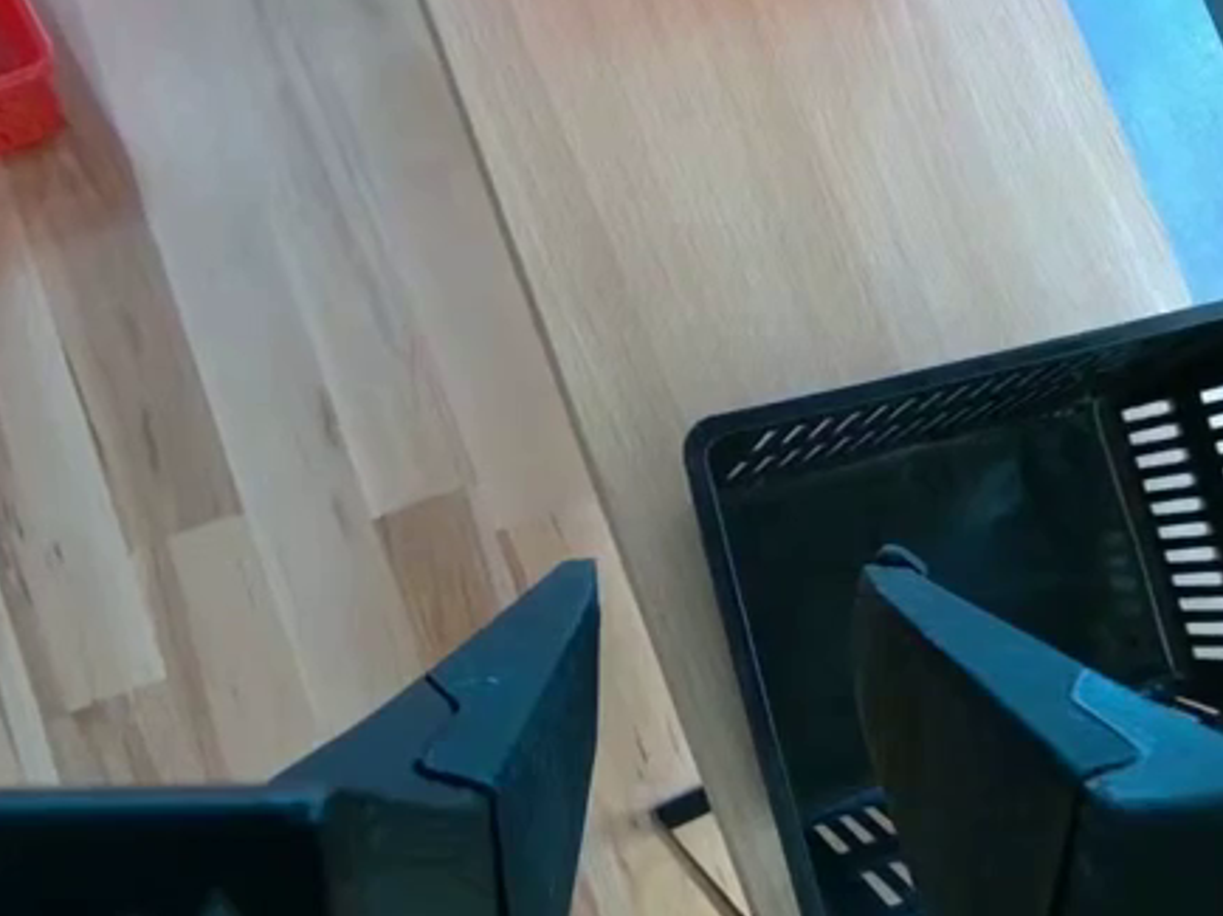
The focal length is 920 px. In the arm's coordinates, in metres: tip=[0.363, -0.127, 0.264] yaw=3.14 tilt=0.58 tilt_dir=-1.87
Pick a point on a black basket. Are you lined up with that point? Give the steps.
Black basket: at (1052, 579)
Where the gripper would land: (540, 612)
Error right in the picture: about 0.139 m
Error up in the picture: about 0.009 m
Picture right, in the arm's axes = (cos(yaw), sin(yaw)) = (cos(3.14), sin(3.14)) = (-1.000, 0.002)
Picture up, in the arm's axes = (-sin(yaw), cos(yaw)) = (-0.002, -1.000)
Move = error right * picture right + error up * picture up = 0.139 * (-1.000, 0.002) + 0.009 * (-0.002, -1.000) = (-0.139, -0.009) m
Goal = tip + move = (0.363, -0.127) + (-0.139, -0.009) = (0.224, -0.136) m
Length of the move = sqrt((-0.139)^2 + (-0.009)^2) = 0.139 m
Lined up (within 0.02 m)? 0.139 >= 0.02, so no
